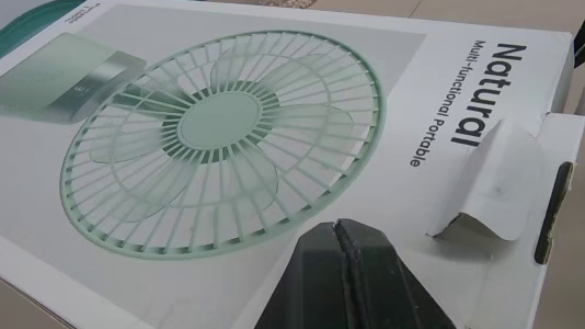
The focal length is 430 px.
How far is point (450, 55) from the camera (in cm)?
14.4
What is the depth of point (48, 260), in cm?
11.7
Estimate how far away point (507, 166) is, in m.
0.102
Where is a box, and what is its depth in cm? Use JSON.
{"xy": [158, 144], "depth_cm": 14.1}
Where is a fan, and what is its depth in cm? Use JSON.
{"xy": [239, 135], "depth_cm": 13.7}
